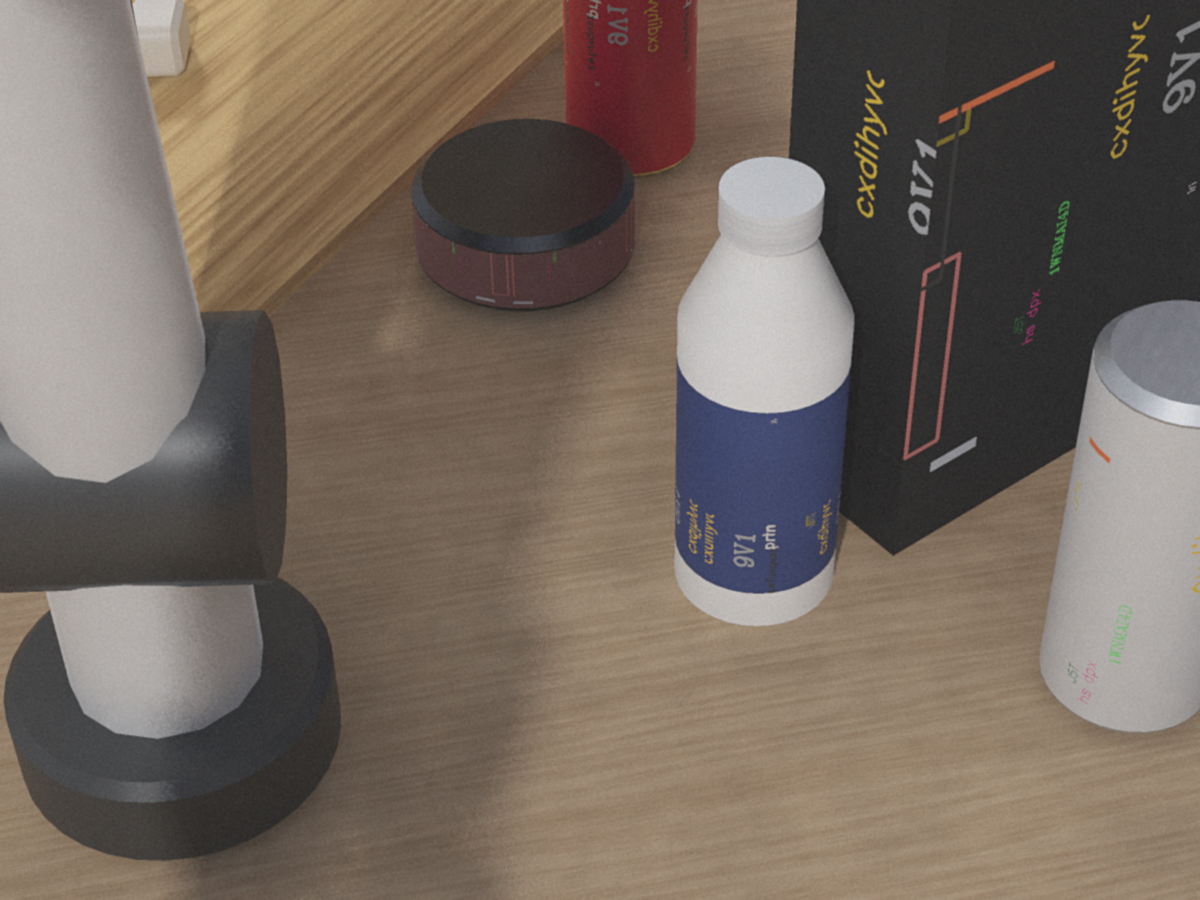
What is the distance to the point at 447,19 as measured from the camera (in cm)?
97.8

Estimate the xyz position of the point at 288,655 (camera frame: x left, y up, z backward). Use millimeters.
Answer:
(93, -62, -667)

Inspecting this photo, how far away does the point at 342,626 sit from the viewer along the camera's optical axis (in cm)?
72.3

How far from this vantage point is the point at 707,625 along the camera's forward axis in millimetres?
721

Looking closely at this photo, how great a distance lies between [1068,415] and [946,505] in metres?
0.06

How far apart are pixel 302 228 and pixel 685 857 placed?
0.33 meters

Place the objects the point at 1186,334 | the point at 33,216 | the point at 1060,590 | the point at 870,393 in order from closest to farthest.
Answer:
the point at 33,216 → the point at 1186,334 → the point at 1060,590 → the point at 870,393

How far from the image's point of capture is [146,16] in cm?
93.7

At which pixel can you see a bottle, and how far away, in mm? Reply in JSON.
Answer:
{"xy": [761, 403], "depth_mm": 656}

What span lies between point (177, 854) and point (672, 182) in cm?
37.1

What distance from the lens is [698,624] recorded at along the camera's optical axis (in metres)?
0.72

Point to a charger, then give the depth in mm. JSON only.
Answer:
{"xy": [162, 36], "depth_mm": 931}

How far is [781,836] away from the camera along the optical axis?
658mm

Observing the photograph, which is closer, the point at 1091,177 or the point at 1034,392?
the point at 1091,177

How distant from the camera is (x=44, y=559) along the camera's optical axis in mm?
582

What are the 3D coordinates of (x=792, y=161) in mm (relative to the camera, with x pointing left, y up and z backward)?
(-56, 83, -644)

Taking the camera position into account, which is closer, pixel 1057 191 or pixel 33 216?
pixel 33 216

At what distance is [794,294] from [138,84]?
21.7cm

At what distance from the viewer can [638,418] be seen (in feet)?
2.61
